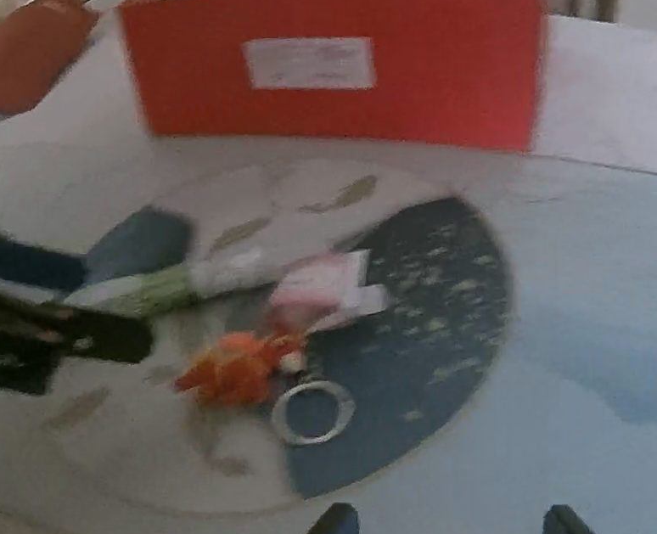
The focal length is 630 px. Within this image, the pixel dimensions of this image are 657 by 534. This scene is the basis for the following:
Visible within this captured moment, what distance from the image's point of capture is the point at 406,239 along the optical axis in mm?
324

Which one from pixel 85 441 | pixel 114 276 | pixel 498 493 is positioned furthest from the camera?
pixel 114 276

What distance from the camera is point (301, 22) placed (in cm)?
36.4

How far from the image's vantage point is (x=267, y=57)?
38.9cm

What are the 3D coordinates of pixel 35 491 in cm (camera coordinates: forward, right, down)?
(23.9, -13.0, 8.8)

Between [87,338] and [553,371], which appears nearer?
[87,338]

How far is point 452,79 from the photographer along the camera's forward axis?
0.358 meters

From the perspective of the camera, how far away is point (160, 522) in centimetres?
21.9

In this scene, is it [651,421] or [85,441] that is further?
[85,441]

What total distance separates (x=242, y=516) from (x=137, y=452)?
0.058 meters

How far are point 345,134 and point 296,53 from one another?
6.4 centimetres

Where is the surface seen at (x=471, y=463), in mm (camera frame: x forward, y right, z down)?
(218, 51, 71)

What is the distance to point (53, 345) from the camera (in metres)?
0.184

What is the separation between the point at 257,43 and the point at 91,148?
17.4 cm

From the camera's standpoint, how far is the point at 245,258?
0.993 ft

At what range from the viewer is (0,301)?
0.610 ft

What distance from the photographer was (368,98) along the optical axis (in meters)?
0.388

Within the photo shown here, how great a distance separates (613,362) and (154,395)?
199 millimetres

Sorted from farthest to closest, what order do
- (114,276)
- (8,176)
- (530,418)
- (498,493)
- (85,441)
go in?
(8,176), (114,276), (85,441), (530,418), (498,493)

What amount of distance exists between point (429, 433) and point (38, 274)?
0.631 feet

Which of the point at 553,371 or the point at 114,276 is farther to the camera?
the point at 114,276

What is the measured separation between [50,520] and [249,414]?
0.316 ft

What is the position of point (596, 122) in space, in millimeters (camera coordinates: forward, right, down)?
(400, 178, -105)
